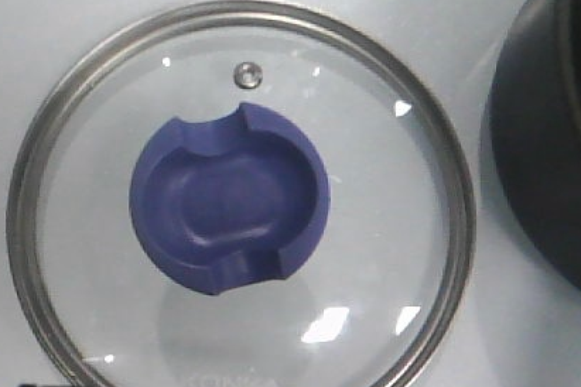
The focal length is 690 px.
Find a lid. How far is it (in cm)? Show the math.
Pixel: (269, 365)
Edges: (33, 123), (446, 330)
Span in pixels = sqrt((446 - 33)^2 + (330 - 123)^2) = 462 px
Physical span: about 17.4 cm
Distance = focal length * physical span / span in pixels = 690 * 17.4 / 462 = 26.0 cm
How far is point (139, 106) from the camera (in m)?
0.270
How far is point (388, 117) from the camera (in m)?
0.268
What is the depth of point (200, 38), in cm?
27.2
